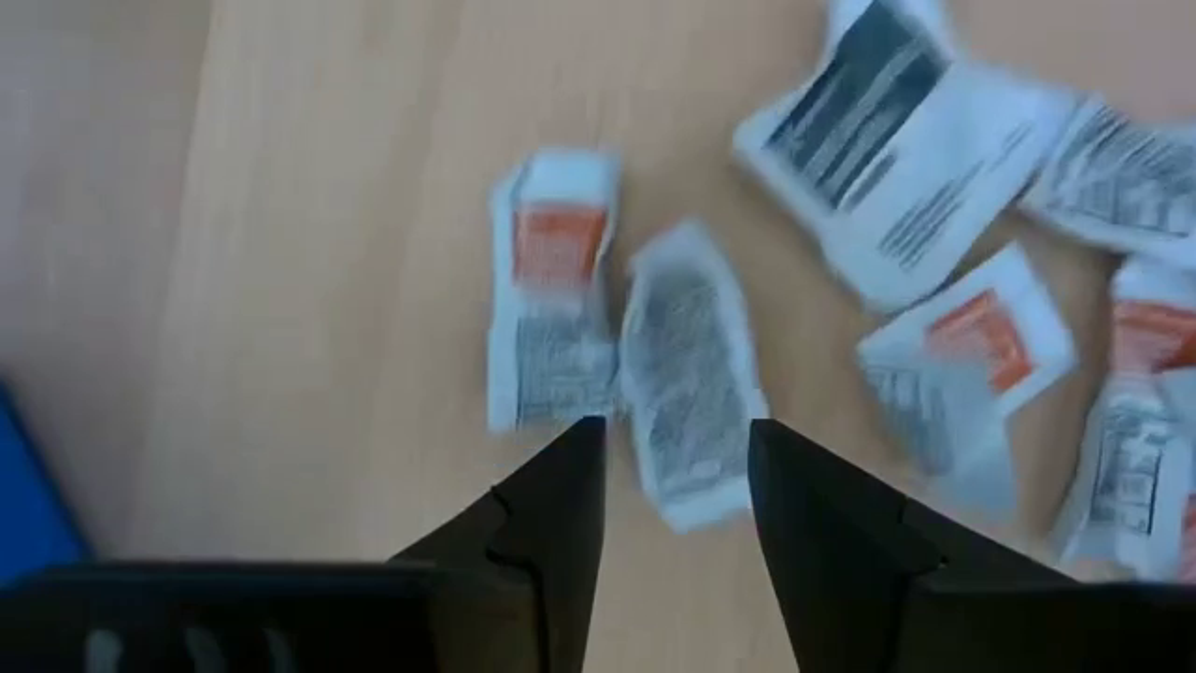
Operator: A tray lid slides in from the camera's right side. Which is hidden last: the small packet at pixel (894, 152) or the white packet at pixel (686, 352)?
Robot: The white packet
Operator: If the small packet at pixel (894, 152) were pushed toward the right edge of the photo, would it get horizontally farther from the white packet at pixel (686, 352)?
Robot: Yes
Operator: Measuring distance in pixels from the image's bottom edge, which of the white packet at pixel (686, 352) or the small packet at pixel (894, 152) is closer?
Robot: The white packet
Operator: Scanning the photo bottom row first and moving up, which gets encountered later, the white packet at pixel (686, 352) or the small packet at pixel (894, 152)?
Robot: The small packet
